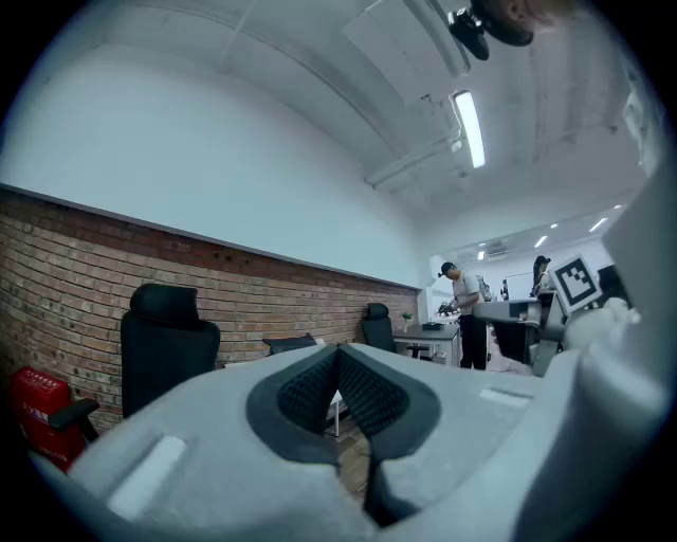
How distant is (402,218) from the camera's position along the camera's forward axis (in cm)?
270.2

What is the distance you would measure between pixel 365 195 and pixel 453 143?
1.248 m

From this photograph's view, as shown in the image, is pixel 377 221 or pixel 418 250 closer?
pixel 377 221

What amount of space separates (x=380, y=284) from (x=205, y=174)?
1983 mm

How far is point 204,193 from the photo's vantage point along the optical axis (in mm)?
672

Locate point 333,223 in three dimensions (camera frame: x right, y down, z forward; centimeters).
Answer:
(-3.5, -39.7, 136.6)

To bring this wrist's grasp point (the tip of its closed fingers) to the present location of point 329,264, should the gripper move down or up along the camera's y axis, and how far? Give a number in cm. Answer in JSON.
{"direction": "up", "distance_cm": 9.3}

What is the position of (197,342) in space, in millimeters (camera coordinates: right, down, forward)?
(-589, 308, 508)

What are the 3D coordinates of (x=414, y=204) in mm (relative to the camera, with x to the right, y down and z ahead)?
(1618, -1367, 3068)

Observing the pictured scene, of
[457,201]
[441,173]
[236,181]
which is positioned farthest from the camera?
[457,201]

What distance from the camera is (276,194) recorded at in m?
1.007

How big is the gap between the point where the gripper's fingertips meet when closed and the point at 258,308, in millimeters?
990

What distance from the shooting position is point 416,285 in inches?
101.24

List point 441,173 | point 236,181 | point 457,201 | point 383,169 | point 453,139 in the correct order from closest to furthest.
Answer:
1. point 236,181
2. point 453,139
3. point 383,169
4. point 441,173
5. point 457,201

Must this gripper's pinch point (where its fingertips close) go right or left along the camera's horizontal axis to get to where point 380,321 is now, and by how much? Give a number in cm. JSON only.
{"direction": "right", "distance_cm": 44.9}

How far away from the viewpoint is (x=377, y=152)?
186.3 centimetres

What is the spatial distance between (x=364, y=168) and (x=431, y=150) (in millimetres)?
936

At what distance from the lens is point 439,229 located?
2.894 m

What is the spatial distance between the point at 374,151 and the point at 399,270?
1678 mm

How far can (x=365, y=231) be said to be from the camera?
1713 millimetres

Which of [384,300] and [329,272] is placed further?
[384,300]

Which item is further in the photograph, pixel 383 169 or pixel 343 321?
pixel 383 169

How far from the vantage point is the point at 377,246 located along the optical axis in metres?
1.836

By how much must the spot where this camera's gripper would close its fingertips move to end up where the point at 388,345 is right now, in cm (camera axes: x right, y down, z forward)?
(53.1, 75.7, 144.6)

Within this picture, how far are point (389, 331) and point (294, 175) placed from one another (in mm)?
1798

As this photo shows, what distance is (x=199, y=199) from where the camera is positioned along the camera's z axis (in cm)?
65.0

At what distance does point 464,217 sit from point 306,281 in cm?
321.5
